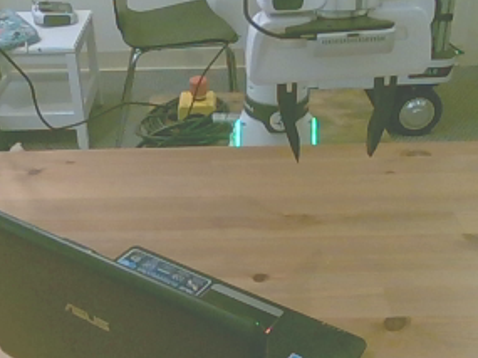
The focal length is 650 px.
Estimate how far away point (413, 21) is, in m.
0.675
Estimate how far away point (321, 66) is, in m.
0.698
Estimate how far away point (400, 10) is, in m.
0.671
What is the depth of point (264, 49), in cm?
69.0
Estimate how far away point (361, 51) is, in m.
0.690
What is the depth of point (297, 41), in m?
0.689
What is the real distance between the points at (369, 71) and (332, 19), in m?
0.075
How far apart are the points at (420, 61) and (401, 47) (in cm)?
2.6
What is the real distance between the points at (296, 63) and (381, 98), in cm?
10.7
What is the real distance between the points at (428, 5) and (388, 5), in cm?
4.7
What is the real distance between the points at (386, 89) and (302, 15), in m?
0.132
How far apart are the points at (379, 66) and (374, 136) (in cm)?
8.5
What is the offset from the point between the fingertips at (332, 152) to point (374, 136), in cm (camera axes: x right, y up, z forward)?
4.3, 1.6, -2.1
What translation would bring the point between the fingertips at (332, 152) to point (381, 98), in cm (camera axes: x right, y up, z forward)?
4.4, 5.6, -4.3
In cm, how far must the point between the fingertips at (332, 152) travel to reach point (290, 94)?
9.3
